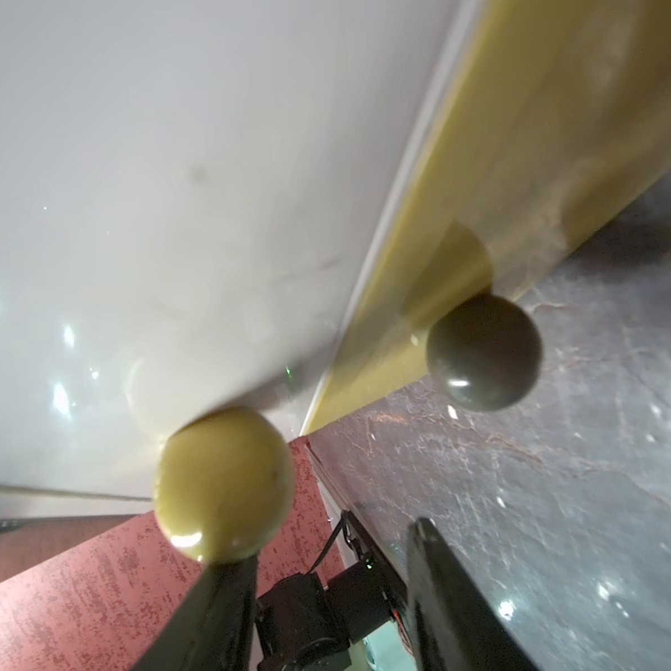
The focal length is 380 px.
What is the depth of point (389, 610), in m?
0.410
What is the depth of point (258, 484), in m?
0.072
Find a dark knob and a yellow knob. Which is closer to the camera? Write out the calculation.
Dark knob: pixel (483, 343), depth ≈ 9.1 cm
Yellow knob: pixel (226, 471), depth ≈ 7.0 cm
Depths: 7.0 < 9.1
Closer: yellow knob
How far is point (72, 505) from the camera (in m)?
0.105
